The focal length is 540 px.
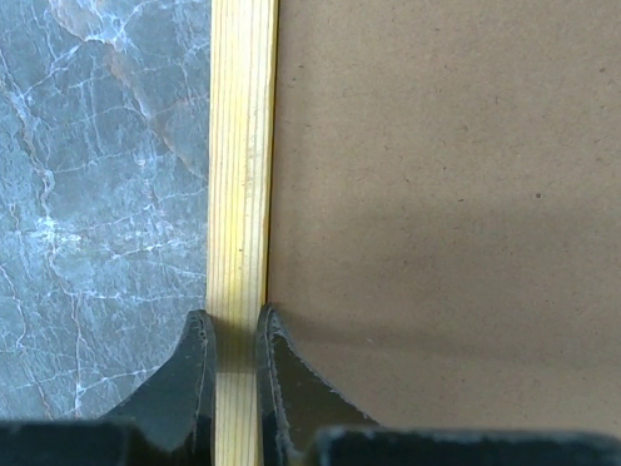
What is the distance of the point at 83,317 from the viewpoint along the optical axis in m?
0.164

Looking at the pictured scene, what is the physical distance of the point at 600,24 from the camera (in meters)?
0.137

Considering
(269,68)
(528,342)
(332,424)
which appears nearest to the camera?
(332,424)

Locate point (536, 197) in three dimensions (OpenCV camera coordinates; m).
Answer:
(0.056, -0.009, 0.145)

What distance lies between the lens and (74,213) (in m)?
0.157

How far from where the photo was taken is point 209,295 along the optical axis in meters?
0.143

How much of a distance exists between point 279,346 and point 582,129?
3.62 inches

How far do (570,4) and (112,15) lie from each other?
115 mm

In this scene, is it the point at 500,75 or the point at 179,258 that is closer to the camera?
the point at 500,75

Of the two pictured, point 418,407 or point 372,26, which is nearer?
point 372,26

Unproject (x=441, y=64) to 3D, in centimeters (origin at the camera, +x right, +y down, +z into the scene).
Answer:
(3.1, -4.1, 13.9)

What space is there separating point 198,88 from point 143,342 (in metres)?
0.079

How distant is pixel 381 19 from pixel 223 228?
0.064m

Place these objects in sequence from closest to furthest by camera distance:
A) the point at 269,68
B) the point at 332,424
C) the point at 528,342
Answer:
the point at 332,424, the point at 269,68, the point at 528,342

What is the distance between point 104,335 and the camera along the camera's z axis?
165mm

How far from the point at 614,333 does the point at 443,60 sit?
0.279 feet

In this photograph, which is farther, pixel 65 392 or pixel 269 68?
pixel 65 392

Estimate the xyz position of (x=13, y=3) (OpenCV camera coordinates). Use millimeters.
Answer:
(-83, -65, 146)

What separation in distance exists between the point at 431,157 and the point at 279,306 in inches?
2.22

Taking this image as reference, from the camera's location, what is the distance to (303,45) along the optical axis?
0.138m

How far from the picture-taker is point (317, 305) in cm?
15.2

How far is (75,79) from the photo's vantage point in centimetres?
14.9

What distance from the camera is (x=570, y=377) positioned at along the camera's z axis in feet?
0.508
